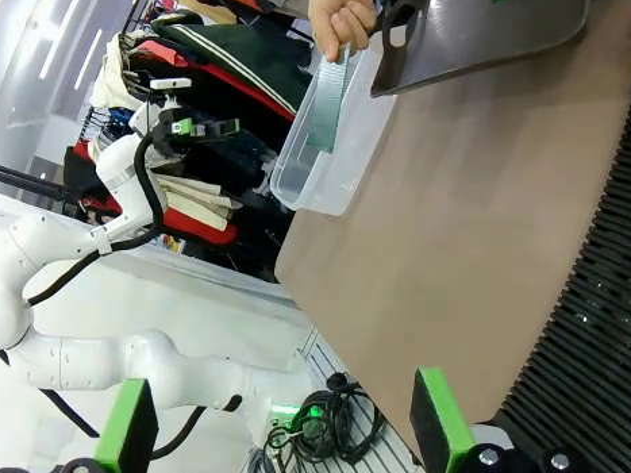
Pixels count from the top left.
**Question:** The surface at x=391, y=229 or the surface at x=597, y=469, which one's closer?
1: the surface at x=391, y=229
2: the surface at x=597, y=469
**Answer:** 2

**Question:** Checking: how far is the surface at x=397, y=114 from my camera right now?
1: 83.5 centimetres
2: 180.2 centimetres
**Answer:** 1

**Question:** Would the surface at x=283, y=189 be more than 200 centimetres from the camera in this shot?
1: Yes
2: No
**Answer:** 2

**Question:** Which is at a greater distance from the camera, the surface at x=19, y=175 or the surface at x=24, y=58?
1: the surface at x=19, y=175
2: the surface at x=24, y=58
**Answer:** 2

